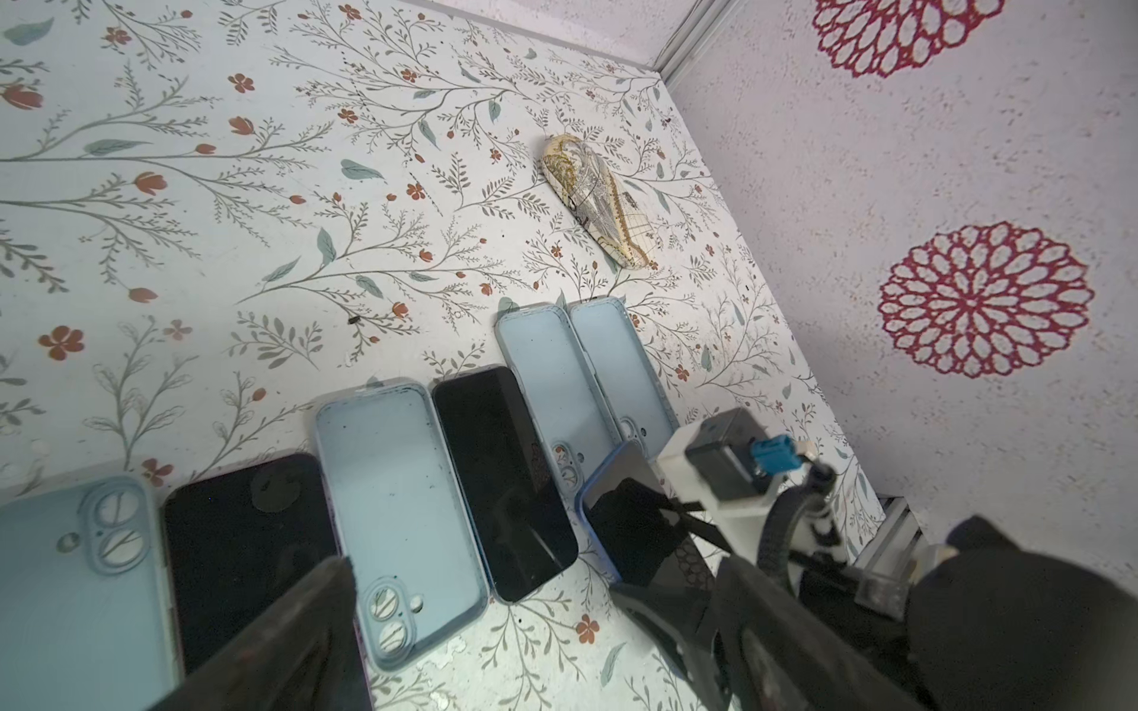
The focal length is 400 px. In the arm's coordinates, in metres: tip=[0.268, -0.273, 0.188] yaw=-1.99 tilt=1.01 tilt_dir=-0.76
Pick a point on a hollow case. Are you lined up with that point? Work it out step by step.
Hollow case: pixel (394, 492)
Going straight down, the gripper lands at: (400, 566)
Offset right in the picture ≈ -0.010 m
Offset up in the picture ≈ 0.039 m
Picture right, in the arm's axes = (cos(yaw), sin(yaw)) = (cos(-1.99), sin(-1.99)) = (-0.407, -0.913)
Picture up, in the arm's axes = (-sin(yaw), cos(yaw)) = (0.913, -0.407)
Move = offset right × picture right + offset up × picture up = -0.010 × (-0.407, -0.913) + 0.039 × (0.913, -0.407) = (0.040, -0.007) m
Target = tip + move = (0.268, -0.273) + (0.040, -0.007) = (0.308, -0.280) m
Distance to move = √(0.040² + (-0.007)²) = 0.041 m
Lined up (within 0.02 m)? 0.041 ≥ 0.02, so no
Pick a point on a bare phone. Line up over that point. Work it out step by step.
Bare phone: pixel (505, 480)
Going straight down, the gripper lands at: (400, 566)
Offset right in the picture ≈ 0.063 m
Offset up in the picture ≈ 0.050 m
Picture right, in the arm's axes = (cos(yaw), sin(yaw)) = (cos(-1.99), sin(-1.99)) = (-0.407, -0.913)
Picture up, in the arm's axes = (-sin(yaw), cos(yaw)) = (0.913, -0.407)
Move = offset right × picture right + offset up × picture up = 0.063 × (-0.407, -0.913) + 0.050 × (0.913, -0.407) = (0.020, -0.078) m
Target = tip + move = (0.268, -0.273) + (0.020, -0.078) = (0.288, -0.351) m
Distance to move = √(0.020² + (-0.078)²) = 0.081 m
Lined up before the move (within 0.02 m)? 0.081 ≥ 0.02, so no
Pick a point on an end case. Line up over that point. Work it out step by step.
End case: pixel (74, 566)
Going straight down, the gripper lands at: (400, 566)
Offset right in the picture ≈ -0.142 m
Offset up in the picture ≈ 0.000 m
Picture right, in the arm's axes = (cos(yaw), sin(yaw)) = (cos(-1.99), sin(-1.99)) = (-0.407, -0.913)
Picture up, in the arm's axes = (-sin(yaw), cos(yaw)) = (0.913, -0.407)
Move = offset right × picture right + offset up × picture up = -0.142 × (-0.407, -0.913) + 0.000 × (0.913, -0.407) = (0.058, 0.130) m
Target = tip + move = (0.268, -0.273) + (0.058, 0.130) = (0.326, -0.143) m
Distance to move = √(0.058² + 0.130²) = 0.142 m
Lined up before the move (within 0.02 m)? 0.142 ≥ 0.02, so no
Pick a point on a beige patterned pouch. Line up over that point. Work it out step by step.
Beige patterned pouch: pixel (594, 197)
Going straight down, the gripper lands at: (400, 566)
Offset right in the picture ≈ 0.138 m
Offset up in the picture ≈ 0.316 m
Picture right, in the arm's axes = (cos(yaw), sin(yaw)) = (cos(-1.99), sin(-1.99)) = (-0.407, -0.913)
Picture up, in the arm's axes = (-sin(yaw), cos(yaw)) = (0.913, -0.407)
Move = offset right × picture right + offset up × picture up = 0.138 × (-0.407, -0.913) + 0.316 × (0.913, -0.407) = (0.232, -0.255) m
Target = tip + move = (0.268, -0.273) + (0.232, -0.255) = (0.500, -0.528) m
Distance to move = √(0.232² + (-0.255)²) = 0.345 m
Lined up before the move (within 0.02 m)? 0.345 ≥ 0.02, so no
